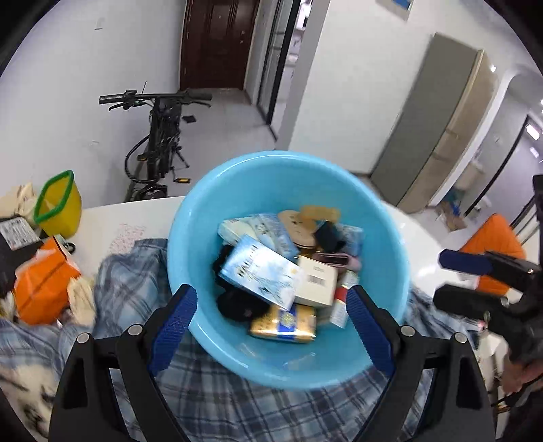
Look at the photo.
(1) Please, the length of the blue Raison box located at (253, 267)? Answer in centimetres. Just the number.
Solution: 8.9
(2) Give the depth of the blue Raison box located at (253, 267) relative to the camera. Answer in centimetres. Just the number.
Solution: 23.0
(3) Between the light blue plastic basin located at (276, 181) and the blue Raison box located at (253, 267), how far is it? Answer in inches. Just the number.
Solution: 5.6
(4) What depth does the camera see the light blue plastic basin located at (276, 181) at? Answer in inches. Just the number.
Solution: 12.3
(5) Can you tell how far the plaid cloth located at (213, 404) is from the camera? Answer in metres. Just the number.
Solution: 0.191
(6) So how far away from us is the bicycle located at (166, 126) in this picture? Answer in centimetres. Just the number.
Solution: 107.9
